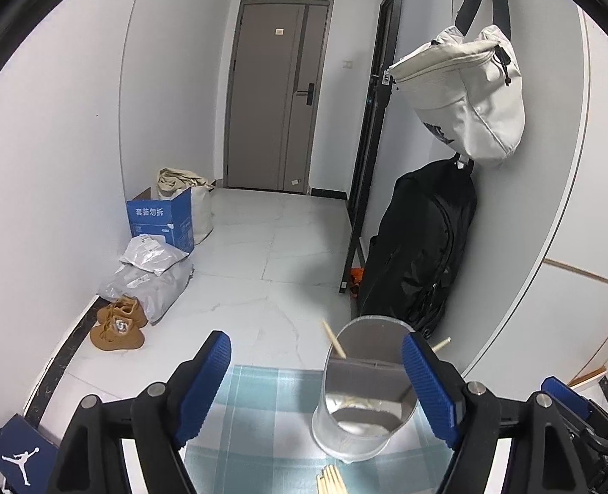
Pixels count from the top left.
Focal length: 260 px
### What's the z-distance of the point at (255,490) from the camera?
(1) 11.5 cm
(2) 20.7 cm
2

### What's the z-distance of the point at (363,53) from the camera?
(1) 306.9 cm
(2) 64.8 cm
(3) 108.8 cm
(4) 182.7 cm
4

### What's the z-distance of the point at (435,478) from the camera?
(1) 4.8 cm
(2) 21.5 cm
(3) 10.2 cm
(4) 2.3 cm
2

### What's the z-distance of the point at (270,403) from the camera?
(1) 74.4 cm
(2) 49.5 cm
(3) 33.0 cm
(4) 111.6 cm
3

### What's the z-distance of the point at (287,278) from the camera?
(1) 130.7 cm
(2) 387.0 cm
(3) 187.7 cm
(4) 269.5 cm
1

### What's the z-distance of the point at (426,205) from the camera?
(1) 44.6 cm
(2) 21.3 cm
1

